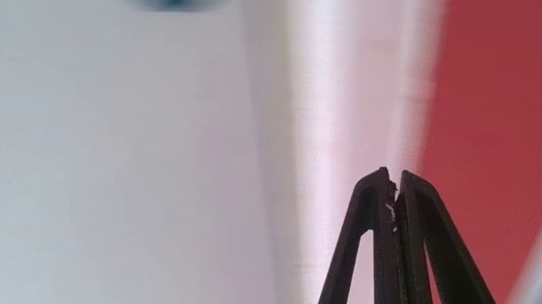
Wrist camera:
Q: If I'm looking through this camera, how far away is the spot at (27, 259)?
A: approx. 0.384 m
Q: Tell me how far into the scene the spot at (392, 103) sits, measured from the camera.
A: approx. 0.483 m
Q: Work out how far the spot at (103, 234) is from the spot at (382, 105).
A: approx. 0.257 m
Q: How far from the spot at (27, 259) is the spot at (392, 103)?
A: approx. 0.319 m
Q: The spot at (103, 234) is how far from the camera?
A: approx. 0.410 m
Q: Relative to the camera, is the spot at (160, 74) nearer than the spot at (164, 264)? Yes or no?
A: yes
